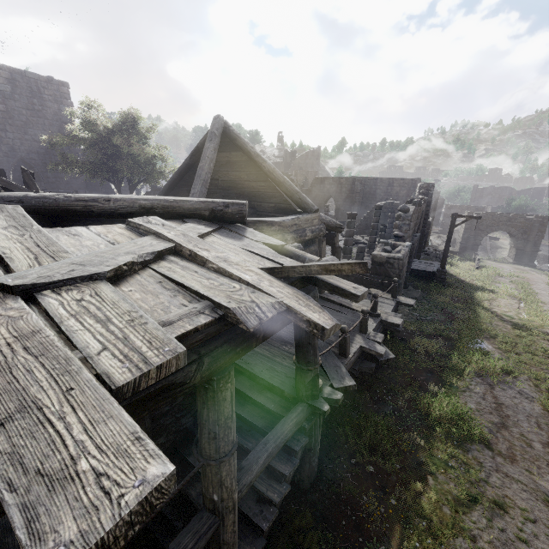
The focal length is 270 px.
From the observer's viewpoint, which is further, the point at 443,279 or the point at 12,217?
the point at 443,279

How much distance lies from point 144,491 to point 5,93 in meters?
27.8

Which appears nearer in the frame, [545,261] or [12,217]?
[12,217]

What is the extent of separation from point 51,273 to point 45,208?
3780 mm

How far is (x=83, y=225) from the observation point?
570cm

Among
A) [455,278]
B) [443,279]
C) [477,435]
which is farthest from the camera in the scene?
[455,278]

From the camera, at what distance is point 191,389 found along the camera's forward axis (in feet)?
8.34

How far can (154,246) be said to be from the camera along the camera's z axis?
10.4 ft

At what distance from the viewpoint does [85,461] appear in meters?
1.17

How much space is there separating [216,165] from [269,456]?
404 inches

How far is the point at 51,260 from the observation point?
8.11 ft

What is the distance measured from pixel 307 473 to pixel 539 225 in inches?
1548

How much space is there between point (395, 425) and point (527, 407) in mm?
4063

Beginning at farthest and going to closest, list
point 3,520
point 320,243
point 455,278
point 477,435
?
point 455,278
point 320,243
point 477,435
point 3,520

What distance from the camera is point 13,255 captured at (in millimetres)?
2424

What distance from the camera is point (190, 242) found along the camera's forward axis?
3.54 meters

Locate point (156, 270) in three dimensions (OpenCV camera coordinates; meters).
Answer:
(-1.21, -0.04, 2.81)

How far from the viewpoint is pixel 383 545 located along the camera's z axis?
4.86 meters

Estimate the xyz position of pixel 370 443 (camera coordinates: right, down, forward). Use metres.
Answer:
(2.30, 4.08, 6.61)

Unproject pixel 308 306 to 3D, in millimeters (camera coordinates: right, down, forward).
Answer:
(337, 320, 2732)

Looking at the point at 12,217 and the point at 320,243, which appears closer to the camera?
the point at 12,217

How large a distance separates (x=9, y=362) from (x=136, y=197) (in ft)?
13.5

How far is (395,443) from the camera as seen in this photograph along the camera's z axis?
6.60 metres
